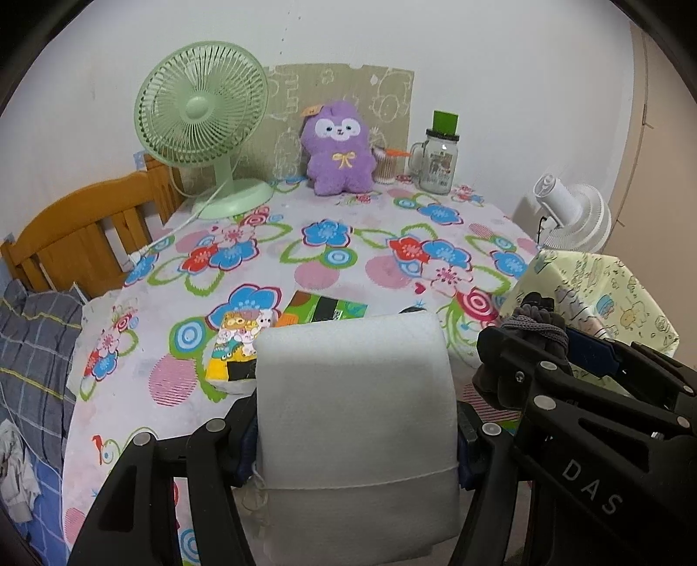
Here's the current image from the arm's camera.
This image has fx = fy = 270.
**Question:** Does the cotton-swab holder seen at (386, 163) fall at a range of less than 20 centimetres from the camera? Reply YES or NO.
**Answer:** NO

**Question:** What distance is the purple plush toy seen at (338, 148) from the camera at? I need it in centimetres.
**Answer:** It's roughly 45.6 centimetres from the lens.

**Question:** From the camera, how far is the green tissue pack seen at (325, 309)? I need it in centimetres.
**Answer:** The camera is 24.4 centimetres from the green tissue pack seen at (325, 309).

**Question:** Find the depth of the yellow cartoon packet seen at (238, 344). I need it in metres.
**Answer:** The yellow cartoon packet seen at (238, 344) sits about 0.212 metres away.

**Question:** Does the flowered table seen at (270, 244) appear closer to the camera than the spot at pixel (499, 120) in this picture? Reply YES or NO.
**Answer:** YES

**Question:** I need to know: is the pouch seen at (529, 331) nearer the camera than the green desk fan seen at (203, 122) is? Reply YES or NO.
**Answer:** YES

